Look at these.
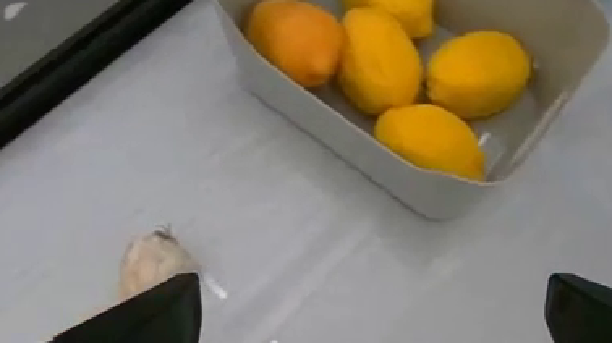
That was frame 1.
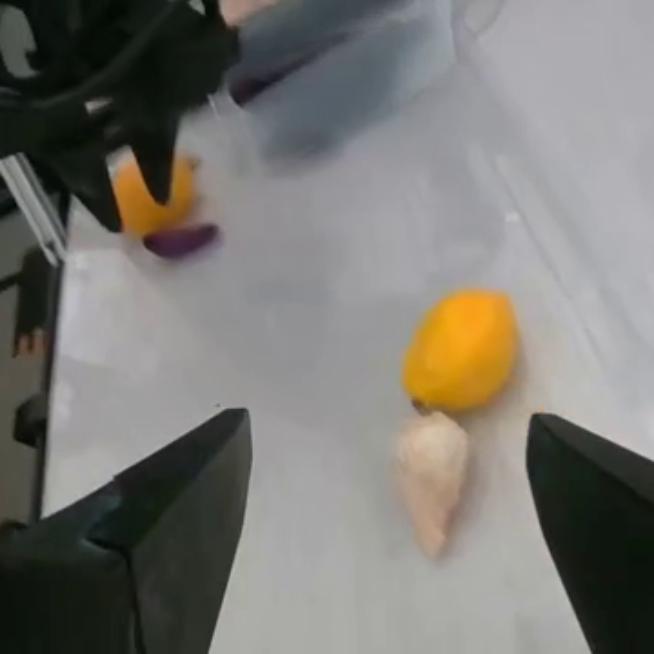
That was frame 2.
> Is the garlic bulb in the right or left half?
right
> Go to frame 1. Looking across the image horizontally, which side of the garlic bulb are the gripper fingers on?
right
